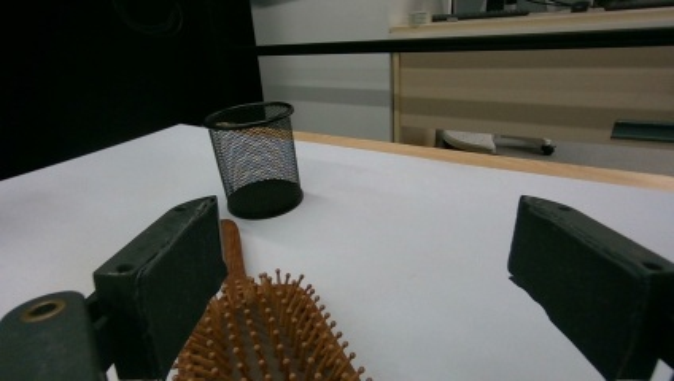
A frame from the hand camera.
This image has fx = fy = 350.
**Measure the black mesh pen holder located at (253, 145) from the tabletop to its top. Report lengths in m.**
Around 0.097 m

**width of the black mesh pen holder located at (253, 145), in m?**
Around 0.075 m

